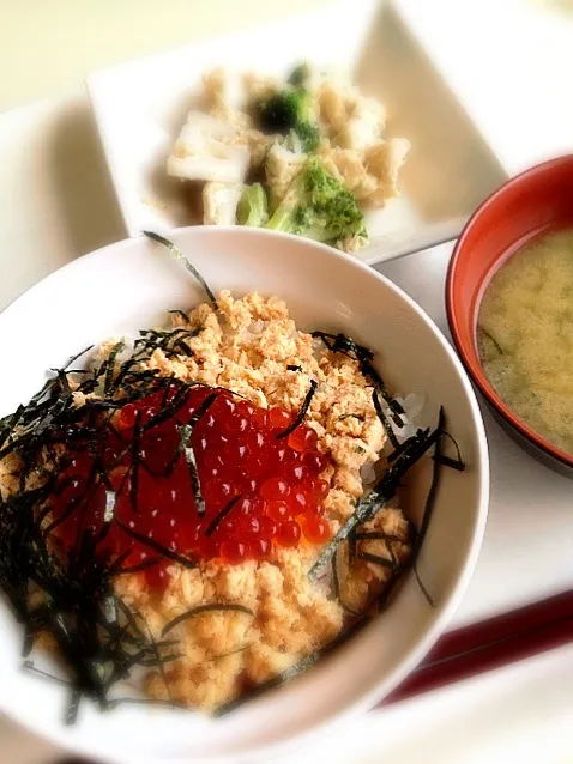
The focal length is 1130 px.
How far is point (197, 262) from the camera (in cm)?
33.9
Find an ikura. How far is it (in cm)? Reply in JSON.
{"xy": [163, 491], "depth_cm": 29.1}
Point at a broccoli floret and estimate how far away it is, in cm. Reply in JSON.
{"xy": [319, 208], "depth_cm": 38.7}
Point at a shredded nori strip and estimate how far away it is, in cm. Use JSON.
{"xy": [377, 496], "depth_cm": 30.5}
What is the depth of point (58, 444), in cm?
30.6
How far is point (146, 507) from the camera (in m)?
0.29
